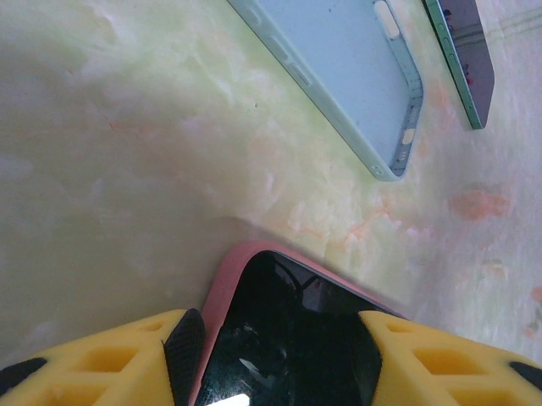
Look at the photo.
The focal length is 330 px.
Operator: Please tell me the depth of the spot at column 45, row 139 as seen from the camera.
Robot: About 7.6 cm
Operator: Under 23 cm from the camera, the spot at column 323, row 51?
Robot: Yes
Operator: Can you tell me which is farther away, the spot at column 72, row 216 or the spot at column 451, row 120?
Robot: The spot at column 451, row 120
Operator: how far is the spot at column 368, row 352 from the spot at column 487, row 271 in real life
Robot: About 30.5 cm
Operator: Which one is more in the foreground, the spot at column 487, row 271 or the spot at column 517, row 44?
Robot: The spot at column 487, row 271
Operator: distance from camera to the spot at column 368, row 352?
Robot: About 8.0 cm
